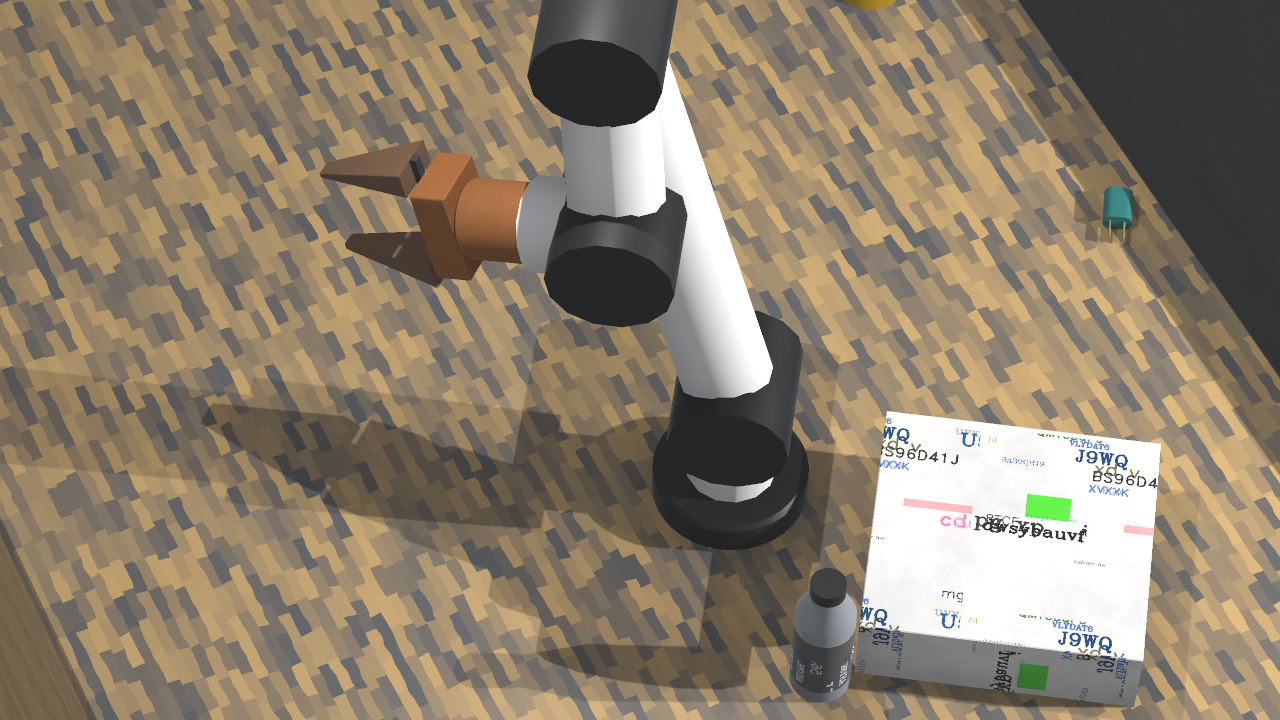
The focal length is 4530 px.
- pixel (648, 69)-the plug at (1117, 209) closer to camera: pixel (648, 69)
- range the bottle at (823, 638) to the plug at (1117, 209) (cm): 59
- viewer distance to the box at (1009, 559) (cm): 375
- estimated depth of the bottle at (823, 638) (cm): 367
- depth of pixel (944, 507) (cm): 378
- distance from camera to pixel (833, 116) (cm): 412
